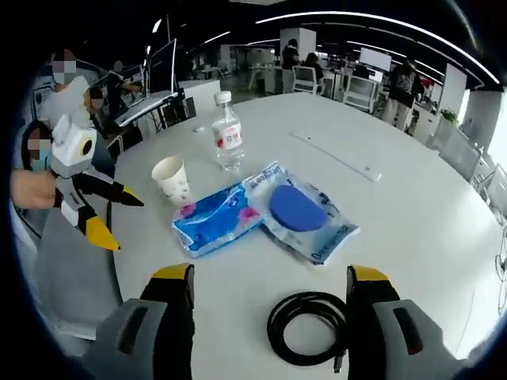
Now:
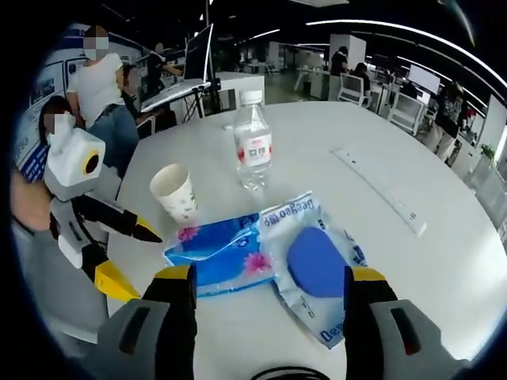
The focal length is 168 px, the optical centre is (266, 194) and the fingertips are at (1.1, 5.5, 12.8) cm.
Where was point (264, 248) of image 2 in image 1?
[251, 204]
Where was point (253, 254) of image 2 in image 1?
[243, 209]
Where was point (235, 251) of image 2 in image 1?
[229, 209]
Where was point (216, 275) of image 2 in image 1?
[218, 231]
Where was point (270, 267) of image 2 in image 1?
[259, 215]
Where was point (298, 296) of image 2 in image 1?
[285, 232]
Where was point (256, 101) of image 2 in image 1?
[227, 100]
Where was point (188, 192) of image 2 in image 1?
[184, 176]
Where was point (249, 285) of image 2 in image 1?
[245, 232]
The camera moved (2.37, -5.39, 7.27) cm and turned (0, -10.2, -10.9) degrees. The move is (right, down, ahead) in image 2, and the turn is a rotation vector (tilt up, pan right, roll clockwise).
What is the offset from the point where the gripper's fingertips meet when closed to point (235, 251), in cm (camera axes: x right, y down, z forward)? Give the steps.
Same point in image 1: (229, 209)
Lens distortion: small
Corrected for the turn = (229, 209) rotated by (0, 10.2, 10.9) degrees = (257, 204)
Disparity in y = 204 - 251 = -47 px
Pixels from centre = 204 - 194 = 10 px
Depth = (focal length * move down - pixels from centre * move ahead) / disparity = (168 * (-5.39) - 10 * 7.27) / (-47) = (-905.52 - 72.7) / (-47) = -978.22 / (-47) = 20.8 cm
Right of the camera: about -4.0 cm
Down from the camera: about 7.5 cm
Offset = (right, down, depth) - fingertips = (-4.0, 7.5, 20.8) - (1.1, 5.5, 12.8) = (-5.1, 2.0, 8.0) cm
Would the fingertips close on that exact spot? no
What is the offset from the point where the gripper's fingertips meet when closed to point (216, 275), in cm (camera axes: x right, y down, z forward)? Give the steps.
Same point in image 1: (218, 231)
Lens distortion: too large to triangulate
Depth by eye: about 18.4 cm
Right of the camera: about -6.2 cm
Down from the camera: about 10.2 cm
Offset = (right, down, depth) - fingertips = (-6.2, 10.2, 18.4) - (1.1, 5.5, 12.8) = (-7.3, 4.7, 5.6) cm
Would the fingertips close on that exact spot? no
